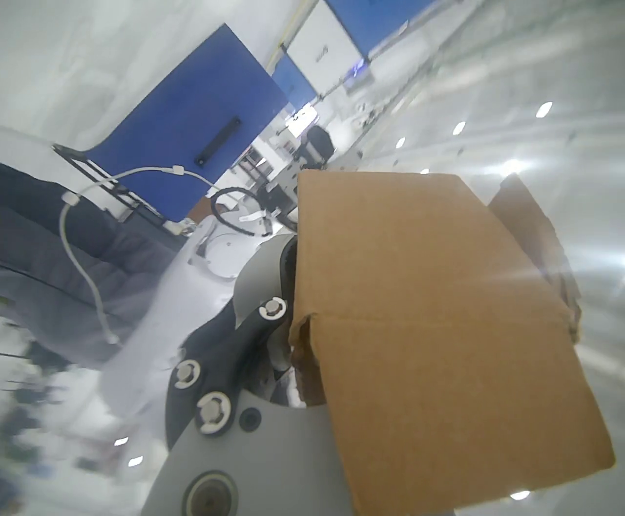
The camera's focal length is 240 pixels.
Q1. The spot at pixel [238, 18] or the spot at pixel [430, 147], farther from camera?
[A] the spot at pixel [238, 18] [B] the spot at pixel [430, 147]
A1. [B]

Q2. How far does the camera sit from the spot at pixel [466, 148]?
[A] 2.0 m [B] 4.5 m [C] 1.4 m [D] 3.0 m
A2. [B]

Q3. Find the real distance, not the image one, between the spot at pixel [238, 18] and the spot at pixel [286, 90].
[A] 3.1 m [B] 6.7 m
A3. [A]

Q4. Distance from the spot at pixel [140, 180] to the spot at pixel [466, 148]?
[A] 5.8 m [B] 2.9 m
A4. [A]

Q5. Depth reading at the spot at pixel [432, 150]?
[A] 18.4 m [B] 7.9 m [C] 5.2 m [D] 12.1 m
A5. [C]

